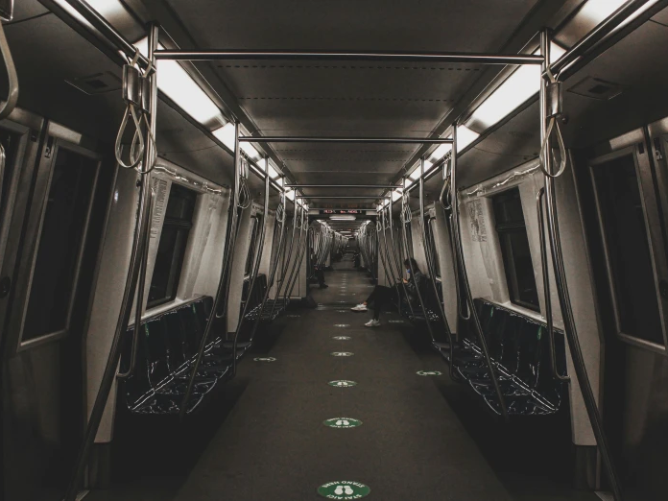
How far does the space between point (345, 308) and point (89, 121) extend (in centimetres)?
1000

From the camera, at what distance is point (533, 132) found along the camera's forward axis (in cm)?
319

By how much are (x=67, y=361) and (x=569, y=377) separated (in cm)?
365

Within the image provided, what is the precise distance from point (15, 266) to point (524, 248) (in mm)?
5116

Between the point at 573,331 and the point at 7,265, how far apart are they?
3115 mm

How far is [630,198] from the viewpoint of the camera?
316 cm

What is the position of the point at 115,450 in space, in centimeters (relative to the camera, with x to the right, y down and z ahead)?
(-162, 149, 336)

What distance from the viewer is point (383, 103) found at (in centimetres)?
332

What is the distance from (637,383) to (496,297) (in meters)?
3.00

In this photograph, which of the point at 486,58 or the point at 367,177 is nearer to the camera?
the point at 486,58

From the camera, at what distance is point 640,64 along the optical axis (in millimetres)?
1945

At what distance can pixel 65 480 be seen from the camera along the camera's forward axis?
3.21 metres

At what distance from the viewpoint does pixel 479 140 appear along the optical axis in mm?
3670

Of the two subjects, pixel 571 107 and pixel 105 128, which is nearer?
pixel 571 107

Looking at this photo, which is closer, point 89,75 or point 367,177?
point 89,75

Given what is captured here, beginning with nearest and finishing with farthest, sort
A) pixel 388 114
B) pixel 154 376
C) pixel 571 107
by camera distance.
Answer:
pixel 571 107, pixel 388 114, pixel 154 376

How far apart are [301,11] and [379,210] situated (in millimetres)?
8564

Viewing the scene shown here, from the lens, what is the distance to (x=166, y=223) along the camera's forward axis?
5.32 meters

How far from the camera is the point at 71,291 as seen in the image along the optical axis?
335 centimetres

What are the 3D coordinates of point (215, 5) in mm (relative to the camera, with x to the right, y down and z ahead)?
(-536, -1112, 2030)

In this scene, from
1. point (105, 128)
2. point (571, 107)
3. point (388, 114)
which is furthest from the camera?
point (388, 114)

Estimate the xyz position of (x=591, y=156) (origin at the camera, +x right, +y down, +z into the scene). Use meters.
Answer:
(1.94, -0.70, 3.27)

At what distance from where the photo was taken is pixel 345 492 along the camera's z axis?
3086mm
